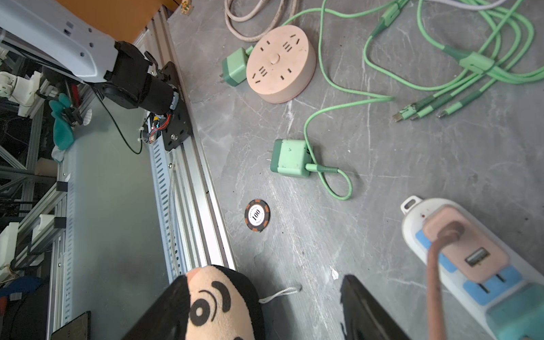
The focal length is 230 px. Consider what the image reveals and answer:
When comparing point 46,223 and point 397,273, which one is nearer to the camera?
point 397,273

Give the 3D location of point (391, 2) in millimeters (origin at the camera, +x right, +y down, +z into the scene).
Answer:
(138, -182, 261)

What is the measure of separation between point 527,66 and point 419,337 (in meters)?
0.243

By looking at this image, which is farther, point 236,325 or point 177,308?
point 236,325

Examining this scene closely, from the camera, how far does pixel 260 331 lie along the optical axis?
25.2 centimetres

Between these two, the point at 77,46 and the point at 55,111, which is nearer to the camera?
the point at 77,46

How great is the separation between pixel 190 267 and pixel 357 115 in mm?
318

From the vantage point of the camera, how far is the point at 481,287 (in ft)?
0.574

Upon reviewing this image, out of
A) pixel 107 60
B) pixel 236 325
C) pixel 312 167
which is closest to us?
pixel 236 325

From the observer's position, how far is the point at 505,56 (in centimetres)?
21.2

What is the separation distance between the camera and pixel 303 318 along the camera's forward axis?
26.4cm

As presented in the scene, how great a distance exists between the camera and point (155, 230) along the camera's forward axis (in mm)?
422

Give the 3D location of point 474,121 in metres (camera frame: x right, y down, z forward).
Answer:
(0.190, -0.043, 0.219)

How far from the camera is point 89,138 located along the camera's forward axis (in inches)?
25.75

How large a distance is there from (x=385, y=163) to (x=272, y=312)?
0.208 meters

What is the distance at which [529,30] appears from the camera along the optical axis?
20.8cm

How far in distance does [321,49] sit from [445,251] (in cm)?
26.6

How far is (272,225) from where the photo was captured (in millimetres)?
305

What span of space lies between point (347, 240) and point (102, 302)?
0.497 meters

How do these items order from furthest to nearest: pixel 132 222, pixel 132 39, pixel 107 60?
pixel 132 39
pixel 132 222
pixel 107 60

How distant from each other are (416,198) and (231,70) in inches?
11.89

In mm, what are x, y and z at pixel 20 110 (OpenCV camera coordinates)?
(-1152, -255, 1004)

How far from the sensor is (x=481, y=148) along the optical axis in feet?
0.700
